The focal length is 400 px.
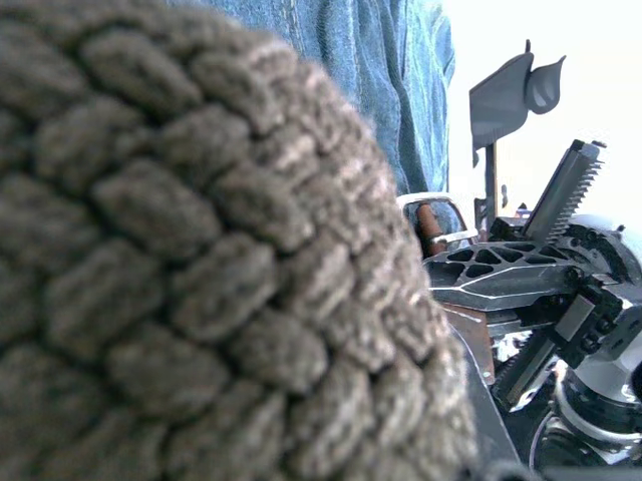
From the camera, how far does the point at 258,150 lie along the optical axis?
2.39 inches

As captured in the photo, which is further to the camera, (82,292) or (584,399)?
(584,399)

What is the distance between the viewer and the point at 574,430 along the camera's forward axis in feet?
0.81

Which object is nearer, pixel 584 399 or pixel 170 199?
pixel 170 199

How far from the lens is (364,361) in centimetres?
6.2

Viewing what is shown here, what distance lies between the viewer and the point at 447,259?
135mm

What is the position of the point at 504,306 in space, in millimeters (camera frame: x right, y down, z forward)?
(63, 22, 132)

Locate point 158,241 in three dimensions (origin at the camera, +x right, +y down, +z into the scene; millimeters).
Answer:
(-21, 0, 52)

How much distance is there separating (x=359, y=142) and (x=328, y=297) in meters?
0.03

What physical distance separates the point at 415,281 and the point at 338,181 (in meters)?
0.02

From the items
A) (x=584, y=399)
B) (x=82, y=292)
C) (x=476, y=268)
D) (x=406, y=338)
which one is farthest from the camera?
(x=584, y=399)

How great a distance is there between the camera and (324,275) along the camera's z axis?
0.06 meters

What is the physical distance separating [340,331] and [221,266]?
2.1cm

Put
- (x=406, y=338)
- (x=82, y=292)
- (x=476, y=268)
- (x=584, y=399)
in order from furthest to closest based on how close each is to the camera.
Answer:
(x=584, y=399)
(x=476, y=268)
(x=406, y=338)
(x=82, y=292)

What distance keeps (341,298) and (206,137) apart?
3.1cm

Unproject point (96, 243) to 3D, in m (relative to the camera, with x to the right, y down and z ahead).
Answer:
(-0.028, 0.000, 0.050)

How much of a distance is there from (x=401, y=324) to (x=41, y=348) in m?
0.05

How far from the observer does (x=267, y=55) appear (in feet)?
0.21

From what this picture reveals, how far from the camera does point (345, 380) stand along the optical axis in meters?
0.06

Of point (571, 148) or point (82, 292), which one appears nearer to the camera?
point (82, 292)

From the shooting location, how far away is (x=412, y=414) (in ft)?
0.21

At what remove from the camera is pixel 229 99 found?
0.06 meters
